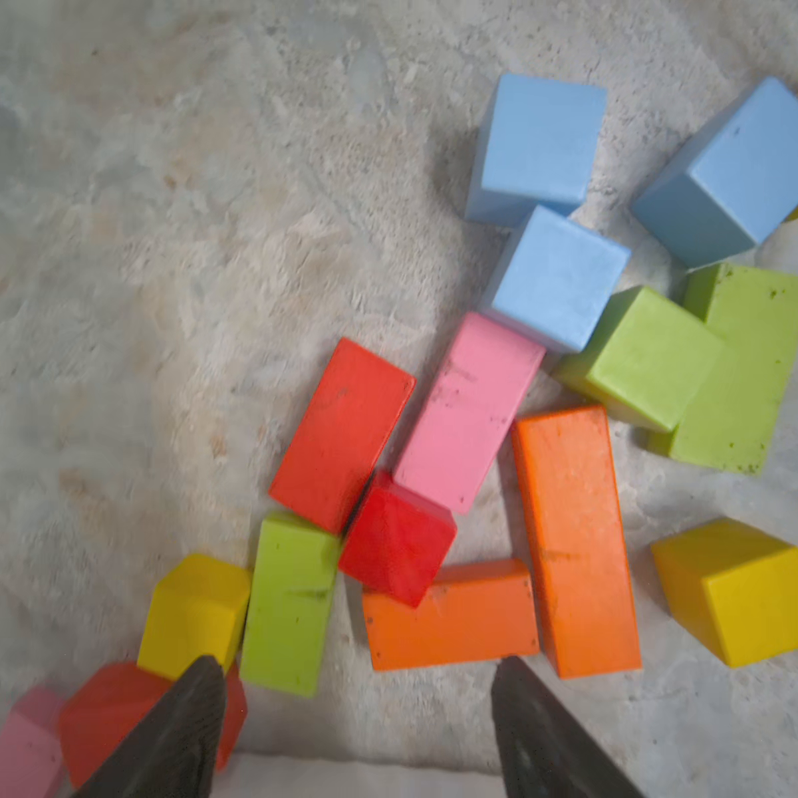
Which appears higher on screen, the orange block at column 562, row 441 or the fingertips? The orange block at column 562, row 441.
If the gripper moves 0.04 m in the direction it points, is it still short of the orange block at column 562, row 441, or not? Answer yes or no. Yes.
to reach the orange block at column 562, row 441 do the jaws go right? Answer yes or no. Yes.
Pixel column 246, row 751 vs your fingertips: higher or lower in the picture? Lower.
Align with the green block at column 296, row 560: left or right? Left.
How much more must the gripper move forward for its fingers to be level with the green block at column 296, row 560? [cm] 5.8 cm.
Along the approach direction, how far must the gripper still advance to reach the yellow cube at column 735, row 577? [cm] 3.8 cm.
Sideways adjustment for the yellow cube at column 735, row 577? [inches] 4.5 in right.
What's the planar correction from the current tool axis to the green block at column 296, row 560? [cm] 2.3 cm left and 2.6 cm down.
